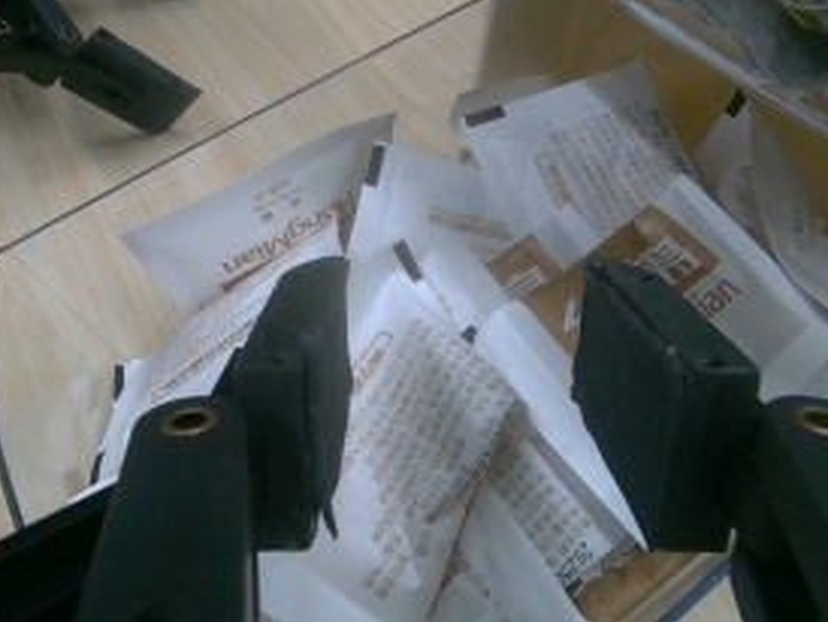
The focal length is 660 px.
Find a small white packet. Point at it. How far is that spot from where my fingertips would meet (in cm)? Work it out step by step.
Where the fingertips would meet: pixel (455, 300), depth ~ 11.2 cm
Small white packet: pixel (228, 230), depth ~ 15.5 cm
Forward = object depth - fingertip depth = 15.5 - 11.2 = 4.3 cm
Right of the fingertips ~ -5.0 cm
Down from the fingertips ~ -1.4 cm
Straight-line distance = sqrt(forward**2 + right**2 + down**2) = sqrt(4.3**2 + (-5.0)**2 + (-1.4)**2) = 6.7 cm
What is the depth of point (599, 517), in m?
0.117
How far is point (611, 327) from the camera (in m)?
0.085
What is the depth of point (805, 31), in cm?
9.7
